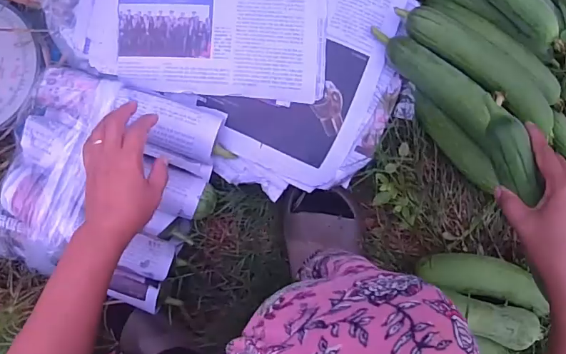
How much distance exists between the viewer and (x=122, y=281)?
541 mm

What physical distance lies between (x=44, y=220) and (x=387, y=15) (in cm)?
51.4

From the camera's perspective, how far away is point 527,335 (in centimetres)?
53.2

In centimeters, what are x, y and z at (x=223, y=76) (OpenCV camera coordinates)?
(-7.1, -12.7, 54.2)

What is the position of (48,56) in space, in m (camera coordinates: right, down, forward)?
(-0.330, -0.183, 0.555)

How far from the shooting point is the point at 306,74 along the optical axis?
0.542m

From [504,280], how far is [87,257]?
0.550 m

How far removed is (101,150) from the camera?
421 millimetres

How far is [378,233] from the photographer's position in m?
0.621

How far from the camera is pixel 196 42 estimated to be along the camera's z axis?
1.766 ft

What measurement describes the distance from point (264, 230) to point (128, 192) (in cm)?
24.3

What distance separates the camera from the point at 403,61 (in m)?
0.502

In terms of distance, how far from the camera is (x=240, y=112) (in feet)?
1.843

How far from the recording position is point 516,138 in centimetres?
37.0

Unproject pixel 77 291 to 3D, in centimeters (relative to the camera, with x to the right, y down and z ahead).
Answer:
(-17.4, 10.0, 33.8)
